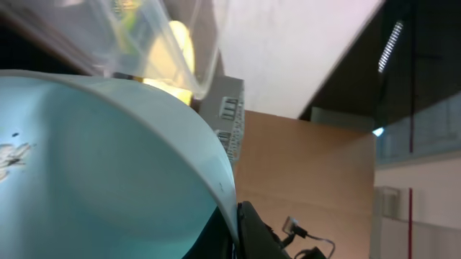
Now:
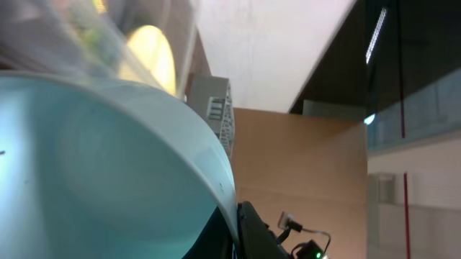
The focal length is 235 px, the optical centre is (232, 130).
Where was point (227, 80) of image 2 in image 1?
[242, 82]
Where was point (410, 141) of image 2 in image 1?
[416, 157]
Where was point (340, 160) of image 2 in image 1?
[347, 170]
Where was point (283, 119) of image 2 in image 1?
[292, 125]
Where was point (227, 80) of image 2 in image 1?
[242, 81]
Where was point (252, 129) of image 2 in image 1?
[260, 132]
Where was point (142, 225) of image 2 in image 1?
[174, 210]
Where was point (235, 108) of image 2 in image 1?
[246, 110]
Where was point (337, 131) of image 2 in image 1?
[345, 141]
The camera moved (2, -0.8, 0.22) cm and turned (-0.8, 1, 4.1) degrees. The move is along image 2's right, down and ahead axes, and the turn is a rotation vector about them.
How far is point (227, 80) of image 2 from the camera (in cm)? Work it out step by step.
Same point in image 1: (242, 82)
Lens distortion: small
Without the rotation = (242, 82) rotated by (0.8, -1, -4.1) degrees = (234, 78)
Shift in x = 234 - 227 = 7 px, too small to triangulate
Estimated depth ≈ 64.5 cm
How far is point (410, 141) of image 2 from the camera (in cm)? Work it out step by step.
Same point in image 1: (416, 157)
Lens distortion: small
Without the rotation = (416, 157) rotated by (0.8, -1, -4.1) degrees = (411, 140)
Shift in x = 411 - 410 = 1 px, too small to triangulate
Estimated depth ≈ 168.9 cm
